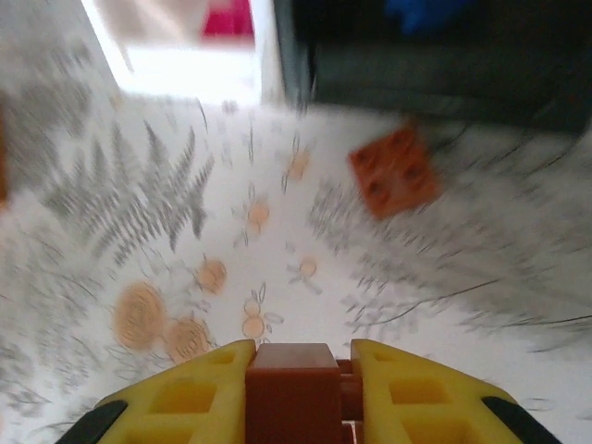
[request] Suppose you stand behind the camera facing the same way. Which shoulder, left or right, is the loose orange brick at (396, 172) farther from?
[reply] left
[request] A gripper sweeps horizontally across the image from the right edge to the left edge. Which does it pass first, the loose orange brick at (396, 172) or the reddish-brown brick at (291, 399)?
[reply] the loose orange brick
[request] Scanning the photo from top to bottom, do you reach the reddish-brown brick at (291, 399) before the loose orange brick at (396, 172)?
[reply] no
